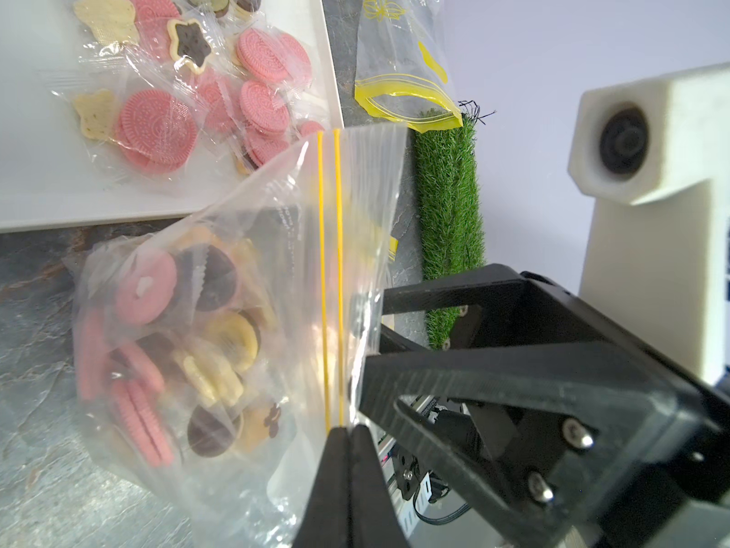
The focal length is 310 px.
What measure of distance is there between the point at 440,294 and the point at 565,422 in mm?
55

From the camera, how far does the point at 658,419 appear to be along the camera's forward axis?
0.080m

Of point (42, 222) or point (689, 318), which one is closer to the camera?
point (689, 318)

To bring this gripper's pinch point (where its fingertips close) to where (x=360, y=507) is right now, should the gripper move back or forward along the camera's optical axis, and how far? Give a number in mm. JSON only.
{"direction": "back", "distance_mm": 32}

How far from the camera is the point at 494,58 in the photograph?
585 millimetres

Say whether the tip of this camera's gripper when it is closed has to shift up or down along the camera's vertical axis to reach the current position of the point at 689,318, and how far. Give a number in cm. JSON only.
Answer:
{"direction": "up", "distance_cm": 3.8}

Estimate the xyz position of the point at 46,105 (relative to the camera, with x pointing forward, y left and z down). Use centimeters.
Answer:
(15.6, 17.8, -8.8)

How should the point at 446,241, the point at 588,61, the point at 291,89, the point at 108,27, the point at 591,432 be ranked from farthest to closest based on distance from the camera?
1. the point at 588,61
2. the point at 446,241
3. the point at 291,89
4. the point at 108,27
5. the point at 591,432

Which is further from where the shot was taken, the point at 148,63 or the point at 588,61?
the point at 588,61

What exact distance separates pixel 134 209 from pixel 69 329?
7.5cm

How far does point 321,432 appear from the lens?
8.3cm

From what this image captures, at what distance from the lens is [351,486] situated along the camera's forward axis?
71 millimetres

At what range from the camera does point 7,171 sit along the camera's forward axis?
14.4 centimetres

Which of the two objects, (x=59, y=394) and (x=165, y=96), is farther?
(x=165, y=96)

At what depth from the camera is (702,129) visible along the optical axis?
7.7 cm

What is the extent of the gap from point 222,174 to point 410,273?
0.957 feet

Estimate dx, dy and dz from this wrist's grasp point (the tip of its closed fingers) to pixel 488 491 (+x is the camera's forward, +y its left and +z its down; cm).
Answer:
(0.3, -4.5, 1.3)

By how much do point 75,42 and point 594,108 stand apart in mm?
261

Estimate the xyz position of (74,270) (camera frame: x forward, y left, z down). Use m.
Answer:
(0.165, 0.169, -0.002)

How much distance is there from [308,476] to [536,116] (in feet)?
2.166

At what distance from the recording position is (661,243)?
0.097 m

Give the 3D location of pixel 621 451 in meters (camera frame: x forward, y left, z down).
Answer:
(0.084, -0.065, 0.042)

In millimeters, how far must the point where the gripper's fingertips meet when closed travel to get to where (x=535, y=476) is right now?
57

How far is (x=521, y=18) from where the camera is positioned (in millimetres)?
553

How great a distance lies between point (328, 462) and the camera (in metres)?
0.076

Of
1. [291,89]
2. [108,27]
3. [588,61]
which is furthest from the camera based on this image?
[588,61]

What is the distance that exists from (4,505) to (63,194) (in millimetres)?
152
